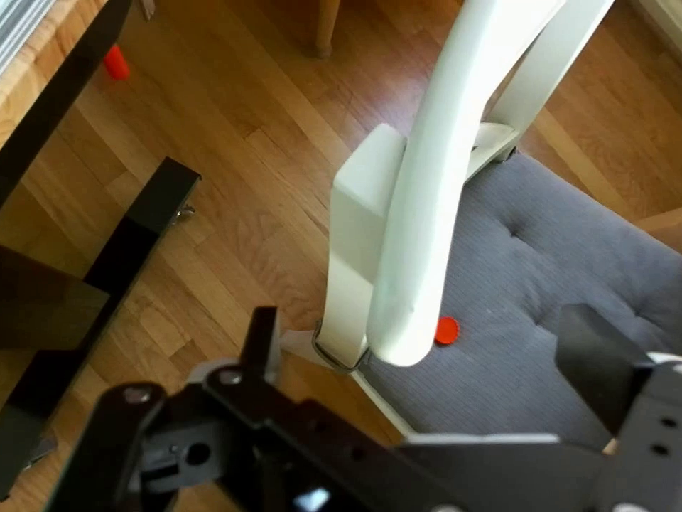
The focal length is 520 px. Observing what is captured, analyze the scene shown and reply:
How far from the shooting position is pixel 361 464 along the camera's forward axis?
0.270 ft

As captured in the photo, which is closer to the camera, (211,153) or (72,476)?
(72,476)

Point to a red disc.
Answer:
[446, 329]

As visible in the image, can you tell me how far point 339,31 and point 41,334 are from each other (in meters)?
0.937

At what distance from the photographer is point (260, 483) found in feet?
0.327

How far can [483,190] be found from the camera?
753 mm

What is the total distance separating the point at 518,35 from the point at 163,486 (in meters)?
0.187

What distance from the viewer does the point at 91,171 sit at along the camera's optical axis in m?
1.059

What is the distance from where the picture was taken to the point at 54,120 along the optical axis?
1.334 feet

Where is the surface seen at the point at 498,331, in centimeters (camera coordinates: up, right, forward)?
(-9.6, 19.9, 66.8)

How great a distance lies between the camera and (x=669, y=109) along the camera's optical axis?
146.2 centimetres

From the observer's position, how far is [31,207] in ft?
3.355

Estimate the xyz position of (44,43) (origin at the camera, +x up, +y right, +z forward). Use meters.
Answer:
(0.138, -0.193, 0.334)

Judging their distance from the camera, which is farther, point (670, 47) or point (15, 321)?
point (670, 47)

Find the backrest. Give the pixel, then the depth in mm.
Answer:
(427,234), 164 mm

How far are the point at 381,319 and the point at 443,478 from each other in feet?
0.282

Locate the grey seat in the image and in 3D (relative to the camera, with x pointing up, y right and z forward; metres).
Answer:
(548, 284), at (-0.039, 0.288, 0.735)

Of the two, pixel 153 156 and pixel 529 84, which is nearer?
pixel 529 84

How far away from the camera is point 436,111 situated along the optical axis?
17.5 cm

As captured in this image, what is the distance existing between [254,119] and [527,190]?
2.083ft
